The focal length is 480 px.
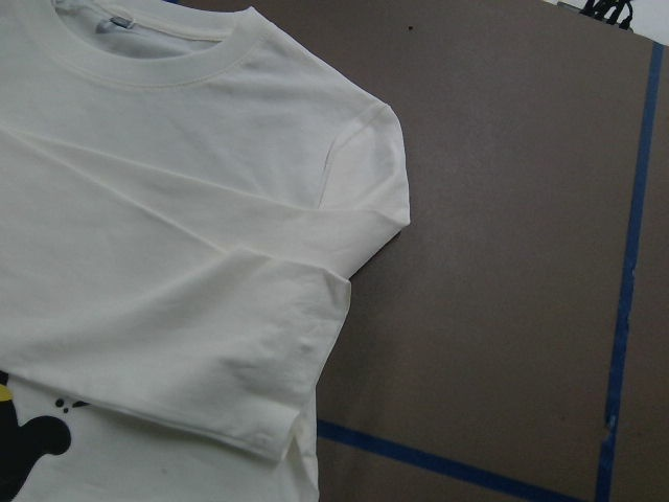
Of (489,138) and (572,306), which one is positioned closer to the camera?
(572,306)

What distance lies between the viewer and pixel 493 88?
0.40m

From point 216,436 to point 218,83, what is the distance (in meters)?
0.25

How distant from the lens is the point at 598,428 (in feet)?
1.07

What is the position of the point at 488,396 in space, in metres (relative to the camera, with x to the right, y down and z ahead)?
(0.102, 0.098, 0.323)

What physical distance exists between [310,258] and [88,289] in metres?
0.14

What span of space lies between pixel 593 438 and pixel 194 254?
29.4 cm

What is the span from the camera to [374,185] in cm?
35.7

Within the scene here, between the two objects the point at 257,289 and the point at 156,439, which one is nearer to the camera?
the point at 156,439

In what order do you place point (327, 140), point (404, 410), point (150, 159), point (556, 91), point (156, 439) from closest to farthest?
point (156, 439), point (404, 410), point (150, 159), point (327, 140), point (556, 91)

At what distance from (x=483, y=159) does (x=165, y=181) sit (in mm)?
237

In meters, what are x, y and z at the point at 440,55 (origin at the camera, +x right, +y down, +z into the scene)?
(0.086, -0.160, 0.399)

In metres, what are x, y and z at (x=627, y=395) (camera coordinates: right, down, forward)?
(0.203, 0.102, 0.335)

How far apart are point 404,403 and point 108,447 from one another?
18.1cm

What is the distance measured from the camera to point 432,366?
0.32 m

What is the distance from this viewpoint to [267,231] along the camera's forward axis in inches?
13.23

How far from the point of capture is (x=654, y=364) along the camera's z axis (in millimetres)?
344

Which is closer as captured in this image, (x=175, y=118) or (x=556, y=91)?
(x=175, y=118)

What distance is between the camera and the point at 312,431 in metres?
0.30

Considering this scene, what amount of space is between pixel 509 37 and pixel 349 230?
22.8 cm

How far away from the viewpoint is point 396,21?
0.40 m

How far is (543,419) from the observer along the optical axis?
12.71 inches

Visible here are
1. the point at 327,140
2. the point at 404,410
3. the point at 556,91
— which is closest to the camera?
the point at 404,410
